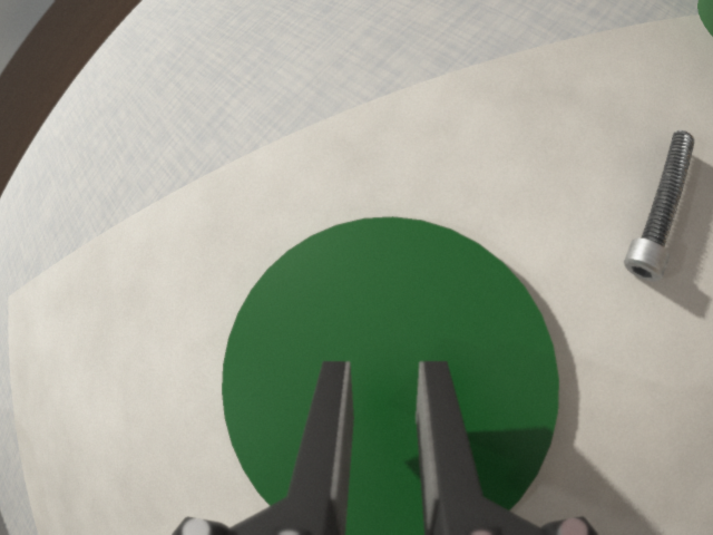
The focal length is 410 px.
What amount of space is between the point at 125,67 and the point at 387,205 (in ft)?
0.66

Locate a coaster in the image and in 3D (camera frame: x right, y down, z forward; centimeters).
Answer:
[386, 328], at (0.8, 1.7, 11.7)

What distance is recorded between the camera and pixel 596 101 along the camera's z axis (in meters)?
0.12

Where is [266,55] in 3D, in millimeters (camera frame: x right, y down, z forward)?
(-41, -94, 166)

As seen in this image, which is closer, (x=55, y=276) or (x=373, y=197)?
(x=373, y=197)

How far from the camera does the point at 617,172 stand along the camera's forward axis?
0.11 m

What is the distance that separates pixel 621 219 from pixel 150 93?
0.22m

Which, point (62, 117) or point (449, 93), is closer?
point (449, 93)

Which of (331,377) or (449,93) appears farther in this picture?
(449,93)

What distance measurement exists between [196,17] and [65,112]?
0.391 ft

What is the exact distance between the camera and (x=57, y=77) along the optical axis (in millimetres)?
1963

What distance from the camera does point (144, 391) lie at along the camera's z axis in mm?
146

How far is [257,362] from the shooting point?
12.8 cm

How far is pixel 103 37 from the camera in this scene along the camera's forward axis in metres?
1.86

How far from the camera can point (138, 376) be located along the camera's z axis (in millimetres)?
149

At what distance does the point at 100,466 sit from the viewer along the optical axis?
0.15 m

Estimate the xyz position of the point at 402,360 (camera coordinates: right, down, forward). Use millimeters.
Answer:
(13, 26, 114)

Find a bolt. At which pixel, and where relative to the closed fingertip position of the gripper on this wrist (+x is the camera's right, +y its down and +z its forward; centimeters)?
(662, 213), offset (7.8, -4.6, -0.7)

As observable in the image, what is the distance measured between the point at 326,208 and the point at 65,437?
172mm
